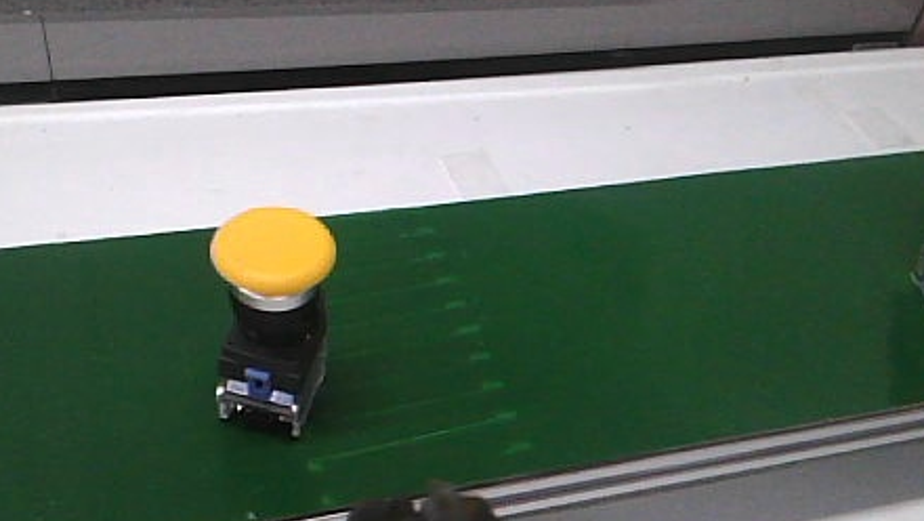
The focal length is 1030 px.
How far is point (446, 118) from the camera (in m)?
0.624
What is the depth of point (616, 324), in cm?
41.3
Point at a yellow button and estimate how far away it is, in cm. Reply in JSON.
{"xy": [274, 251], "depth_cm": 31.6}
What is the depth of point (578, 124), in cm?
63.4
